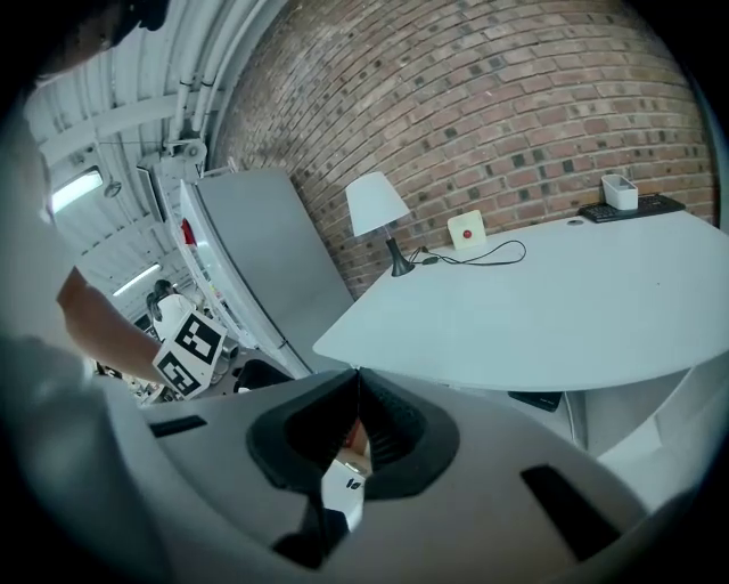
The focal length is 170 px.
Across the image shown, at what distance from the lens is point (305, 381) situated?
0.081 meters

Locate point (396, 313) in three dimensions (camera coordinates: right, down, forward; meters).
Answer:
(0.084, 0.065, 0.423)

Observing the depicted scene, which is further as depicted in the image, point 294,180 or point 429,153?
point 294,180

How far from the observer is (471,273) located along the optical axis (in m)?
0.410

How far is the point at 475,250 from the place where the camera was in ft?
1.668

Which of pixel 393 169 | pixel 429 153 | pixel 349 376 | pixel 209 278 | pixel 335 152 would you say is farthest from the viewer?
pixel 209 278

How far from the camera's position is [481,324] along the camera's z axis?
25.7 cm

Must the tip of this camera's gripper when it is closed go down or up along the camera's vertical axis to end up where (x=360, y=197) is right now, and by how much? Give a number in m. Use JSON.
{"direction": "up", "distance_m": 0.338}

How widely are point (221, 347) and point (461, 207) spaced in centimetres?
79.0

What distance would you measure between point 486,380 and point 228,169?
184.2 cm

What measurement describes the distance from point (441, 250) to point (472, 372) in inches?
22.17

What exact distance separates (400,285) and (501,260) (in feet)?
1.012

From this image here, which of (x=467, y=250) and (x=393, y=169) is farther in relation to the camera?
(x=393, y=169)

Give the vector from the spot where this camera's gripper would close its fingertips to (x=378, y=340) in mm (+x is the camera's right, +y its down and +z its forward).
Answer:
(40, 62, 254)

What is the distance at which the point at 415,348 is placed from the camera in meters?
0.291

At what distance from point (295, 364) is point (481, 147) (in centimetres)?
116.3

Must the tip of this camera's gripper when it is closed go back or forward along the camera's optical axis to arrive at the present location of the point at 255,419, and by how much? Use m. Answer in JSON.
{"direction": "back", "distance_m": 0.063}

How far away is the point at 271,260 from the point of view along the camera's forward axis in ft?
2.424

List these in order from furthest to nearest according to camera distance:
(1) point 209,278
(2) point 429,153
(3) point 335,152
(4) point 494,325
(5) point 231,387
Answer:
1. (1) point 209,278
2. (3) point 335,152
3. (2) point 429,153
4. (4) point 494,325
5. (5) point 231,387

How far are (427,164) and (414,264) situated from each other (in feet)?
1.298

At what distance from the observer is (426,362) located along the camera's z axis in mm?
252

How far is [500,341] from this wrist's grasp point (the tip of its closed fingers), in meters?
0.235

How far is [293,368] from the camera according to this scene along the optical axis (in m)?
0.751

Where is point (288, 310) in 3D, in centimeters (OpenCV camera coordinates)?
(-35.3, 11.2, 76.9)

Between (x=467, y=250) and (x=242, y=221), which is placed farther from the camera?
(x=242, y=221)

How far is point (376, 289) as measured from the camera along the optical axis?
0.635 m

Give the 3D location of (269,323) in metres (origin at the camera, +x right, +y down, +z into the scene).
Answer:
(-0.411, 0.158, 0.687)
